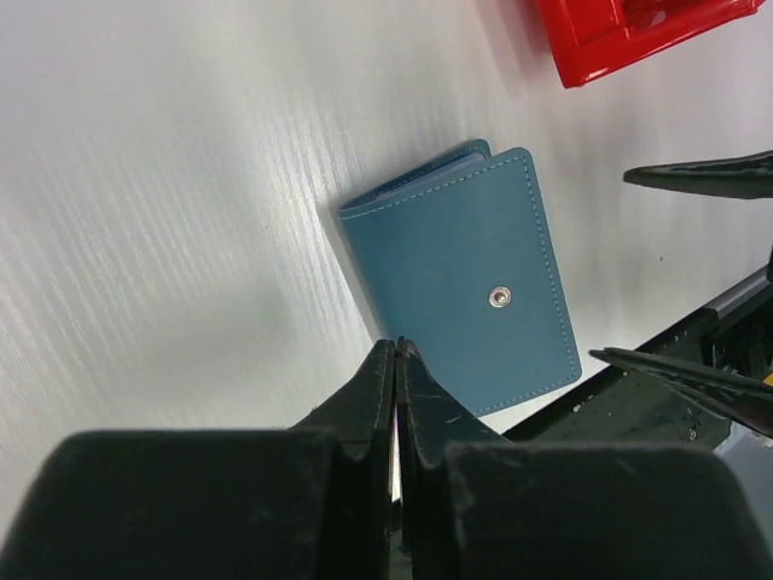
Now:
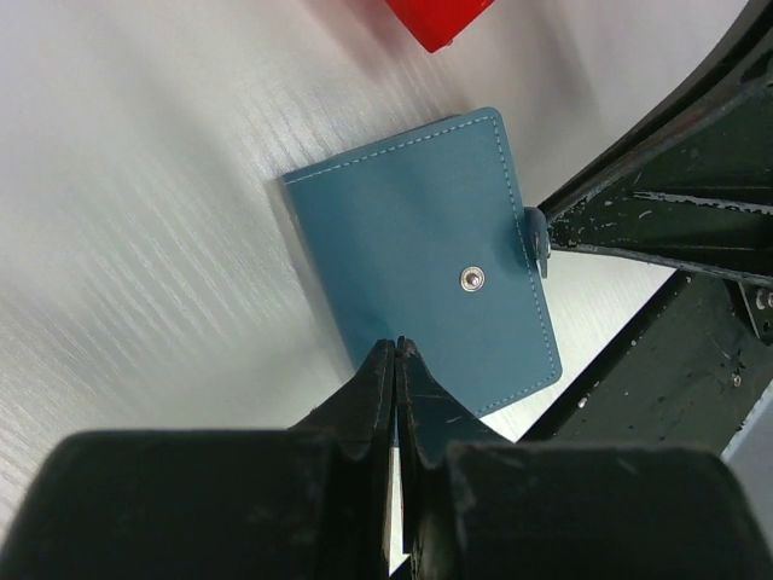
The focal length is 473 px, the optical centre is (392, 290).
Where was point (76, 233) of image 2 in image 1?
[283, 126]
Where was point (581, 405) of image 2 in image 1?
[575, 410]
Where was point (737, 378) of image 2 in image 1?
[693, 433]
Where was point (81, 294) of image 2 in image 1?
[270, 172]
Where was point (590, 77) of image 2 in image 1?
[649, 151]
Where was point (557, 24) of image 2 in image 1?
[638, 103]
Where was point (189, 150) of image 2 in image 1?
[375, 95]
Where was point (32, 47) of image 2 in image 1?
out of view
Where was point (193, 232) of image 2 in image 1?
[358, 157]
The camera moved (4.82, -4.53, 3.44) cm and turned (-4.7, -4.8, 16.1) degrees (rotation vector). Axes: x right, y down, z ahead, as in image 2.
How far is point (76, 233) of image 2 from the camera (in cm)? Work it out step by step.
Match in image 1: (283, 126)
Lens distortion: small
Without the rotation = (283, 126) rotated by (4.7, 4.8, -16.1) degrees = (274, 117)
Parallax in x = 274 − 76 = 198 px
Pixels from centre = 274 − 392 = -118 px
Depth = (focal length × move right − pixels from centre × move ahead) ÷ parallax = (473 × 4.82 − (-118) × 3.44) ÷ 198 = (2279.86 − (-405.92)) ÷ 198 = 2685.78 ÷ 198 = 13.6 cm
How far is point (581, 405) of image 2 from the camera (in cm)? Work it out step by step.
Match in image 1: (575, 410)
Lens distortion: small
Without the rotation = (575, 410) rotated by (4.7, 4.8, -16.1) degrees = (641, 312)
Parallax in y = 312 − 405 = -93 px
Pixels from centre = 312 − 290 = 22 px
Depth = (focal length × move down − pixels from centre × move ahead) ÷ parallax = (473 × (-4.53) − 22 × 3.44) ÷ (-93) = (-2142.69 − 75.68) ÷ (-93) = -2218.37 ÷ (-93) = 23.9 cm
